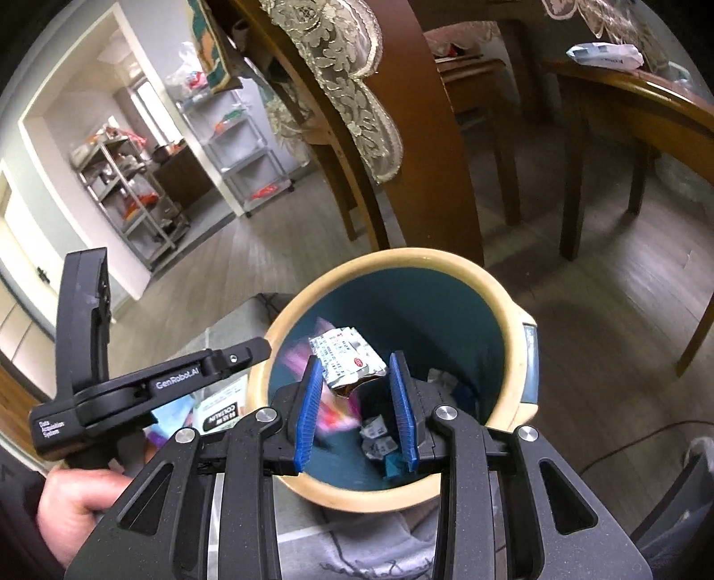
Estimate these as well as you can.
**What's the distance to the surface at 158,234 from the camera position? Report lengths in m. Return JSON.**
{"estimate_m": 2.198}

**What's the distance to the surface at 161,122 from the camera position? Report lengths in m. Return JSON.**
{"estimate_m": 2.604}

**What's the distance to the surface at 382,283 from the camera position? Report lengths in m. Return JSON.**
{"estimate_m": 0.321}

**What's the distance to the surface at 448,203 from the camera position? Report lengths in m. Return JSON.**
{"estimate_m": 0.331}

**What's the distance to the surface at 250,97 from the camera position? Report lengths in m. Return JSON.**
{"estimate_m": 1.183}

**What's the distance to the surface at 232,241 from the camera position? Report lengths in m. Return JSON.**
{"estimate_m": 1.364}

